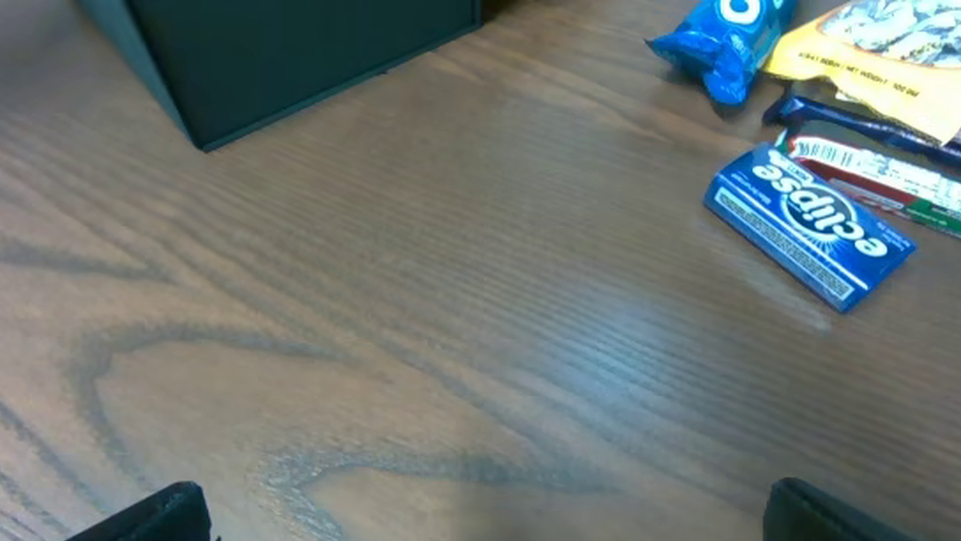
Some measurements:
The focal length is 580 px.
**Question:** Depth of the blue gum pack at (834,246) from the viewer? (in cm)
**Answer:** 22.6

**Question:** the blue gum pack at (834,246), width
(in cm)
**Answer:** 3.8

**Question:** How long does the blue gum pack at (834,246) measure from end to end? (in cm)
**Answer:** 7.5

